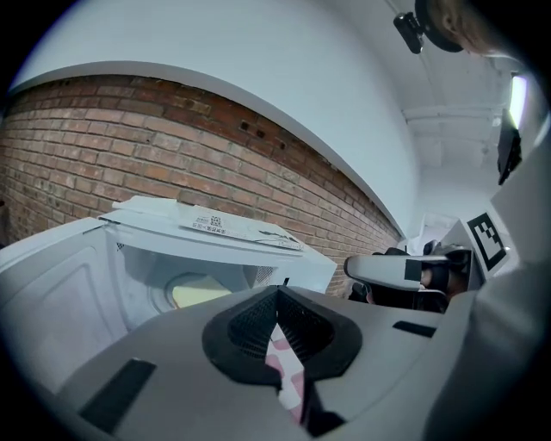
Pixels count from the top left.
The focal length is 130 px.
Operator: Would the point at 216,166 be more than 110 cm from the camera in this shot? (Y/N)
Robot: N
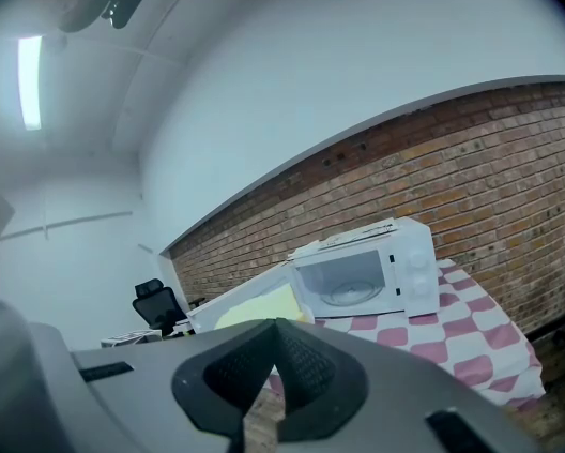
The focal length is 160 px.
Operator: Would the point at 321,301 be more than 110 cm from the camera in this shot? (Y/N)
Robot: N
